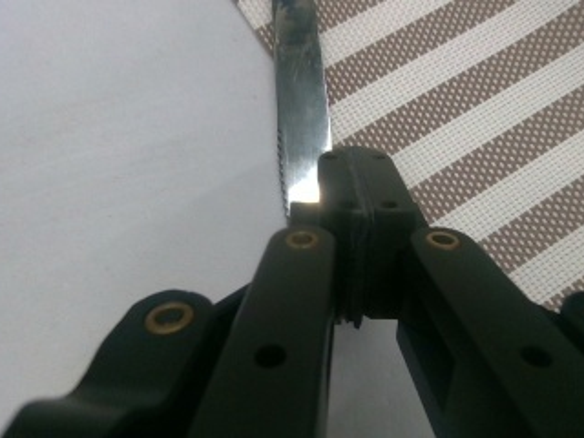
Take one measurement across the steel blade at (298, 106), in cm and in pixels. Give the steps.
Real span ≈ 1.4 cm
Opposite edges: (278, 107), (327, 105)
Apparent span = √((327 - 278)² + (107 - 105)²) = 49 px
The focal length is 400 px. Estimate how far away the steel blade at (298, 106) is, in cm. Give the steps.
Distance from the camera = focal length · real span / apparent span = 400 · 1.4 / 49 = 11.4 cm
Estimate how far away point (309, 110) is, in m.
0.115
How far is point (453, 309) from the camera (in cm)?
6.1
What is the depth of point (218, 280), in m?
0.106
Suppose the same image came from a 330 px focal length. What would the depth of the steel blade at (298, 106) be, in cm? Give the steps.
Distance from the camera = focal length · real span / apparent span = 330 · 1.4 / 49 = 9.4 cm
